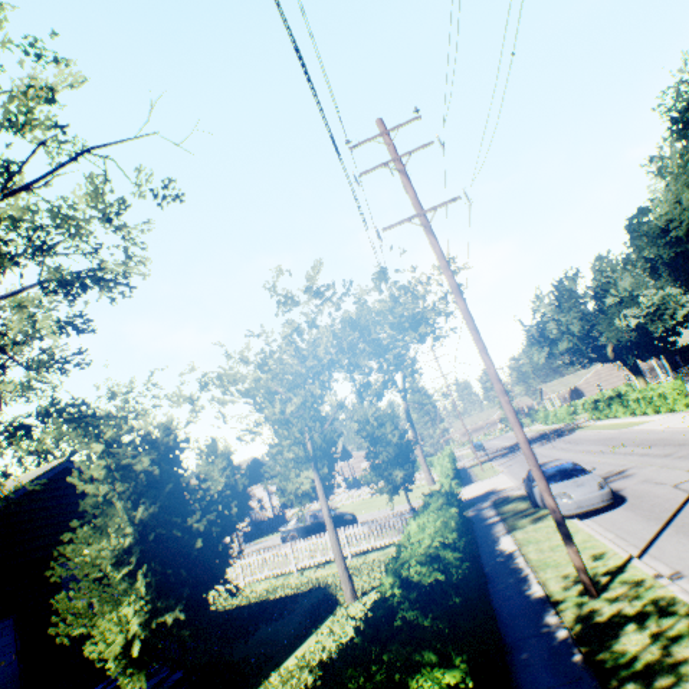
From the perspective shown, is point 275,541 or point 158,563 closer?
point 158,563

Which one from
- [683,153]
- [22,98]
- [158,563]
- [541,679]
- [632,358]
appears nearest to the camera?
[22,98]

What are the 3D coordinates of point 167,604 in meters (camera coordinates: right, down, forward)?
(-3.02, 4.44, 8.07)

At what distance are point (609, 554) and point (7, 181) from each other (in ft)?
43.0

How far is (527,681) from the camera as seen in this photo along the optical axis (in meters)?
7.17

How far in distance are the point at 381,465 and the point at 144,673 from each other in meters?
16.2

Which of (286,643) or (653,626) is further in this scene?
(286,643)

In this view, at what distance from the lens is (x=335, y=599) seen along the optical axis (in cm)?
1625

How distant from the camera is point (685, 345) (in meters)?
55.8

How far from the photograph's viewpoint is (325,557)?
22.0 metres

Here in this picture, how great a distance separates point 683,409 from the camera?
105 feet

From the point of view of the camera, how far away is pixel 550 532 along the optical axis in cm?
1444

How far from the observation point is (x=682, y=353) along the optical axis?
5711cm

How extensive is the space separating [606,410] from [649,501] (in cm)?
3576

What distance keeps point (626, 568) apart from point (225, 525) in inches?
328

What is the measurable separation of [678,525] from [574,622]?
5129 millimetres

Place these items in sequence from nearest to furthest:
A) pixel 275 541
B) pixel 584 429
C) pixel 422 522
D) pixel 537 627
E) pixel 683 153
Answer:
pixel 537 627 → pixel 422 522 → pixel 275 541 → pixel 584 429 → pixel 683 153

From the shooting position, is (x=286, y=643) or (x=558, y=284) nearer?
(x=286, y=643)

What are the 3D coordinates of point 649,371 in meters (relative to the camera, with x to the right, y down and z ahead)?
(44.92, 3.93, 67.57)

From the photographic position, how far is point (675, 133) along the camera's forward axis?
70.0 metres

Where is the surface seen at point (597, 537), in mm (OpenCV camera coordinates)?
(6761, 5122, 12426)

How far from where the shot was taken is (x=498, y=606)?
1036cm

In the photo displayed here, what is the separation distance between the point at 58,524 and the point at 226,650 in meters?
6.51
